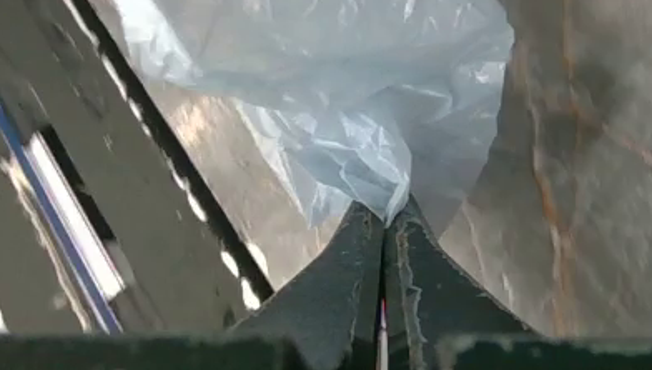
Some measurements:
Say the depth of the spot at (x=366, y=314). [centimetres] The camera is 8.7 cm from the spot at (x=366, y=314).
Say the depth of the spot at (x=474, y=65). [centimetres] The camera is 14.3 cm from the spot at (x=474, y=65).
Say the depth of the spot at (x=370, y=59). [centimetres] The camera is 15.0 cm from the spot at (x=370, y=59).
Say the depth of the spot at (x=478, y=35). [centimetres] The camera is 14.4 cm from the spot at (x=478, y=35).
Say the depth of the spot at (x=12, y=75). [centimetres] The camera is 28.2 cm from the spot at (x=12, y=75).
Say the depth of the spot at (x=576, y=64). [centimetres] The camera is 15.2 cm from the spot at (x=576, y=64).
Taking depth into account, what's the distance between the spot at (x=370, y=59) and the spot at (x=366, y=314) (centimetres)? That's roughly 7.6 cm.
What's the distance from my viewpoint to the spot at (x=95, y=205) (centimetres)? Maybe 25.9 cm.
